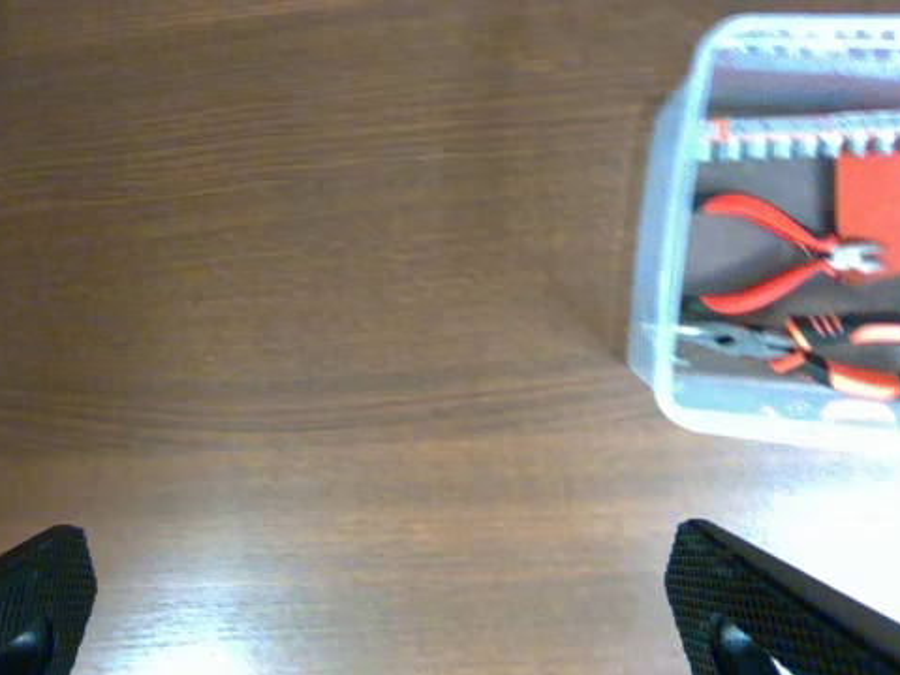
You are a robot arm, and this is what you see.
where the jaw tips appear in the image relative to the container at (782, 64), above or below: Below.
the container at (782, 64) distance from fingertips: 361 mm.
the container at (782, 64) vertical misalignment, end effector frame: Up by 62 mm.
